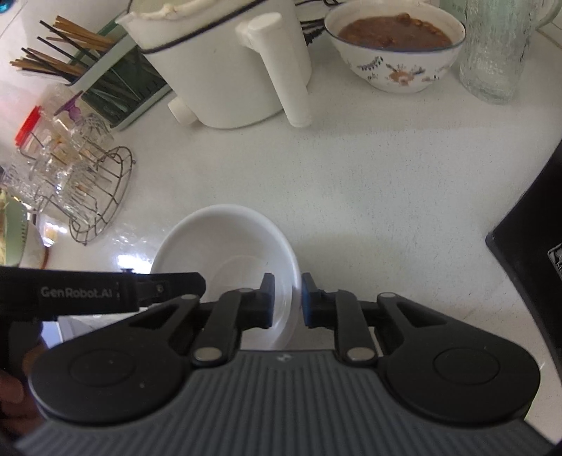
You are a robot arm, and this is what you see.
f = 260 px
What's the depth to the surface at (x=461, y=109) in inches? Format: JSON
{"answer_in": 8.4}
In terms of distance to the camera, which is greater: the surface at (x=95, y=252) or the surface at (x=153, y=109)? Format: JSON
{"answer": "surface at (x=153, y=109)"}
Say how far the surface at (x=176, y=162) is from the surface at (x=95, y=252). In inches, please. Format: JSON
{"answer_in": 6.8}
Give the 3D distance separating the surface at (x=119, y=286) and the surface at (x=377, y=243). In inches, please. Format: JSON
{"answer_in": 6.9}
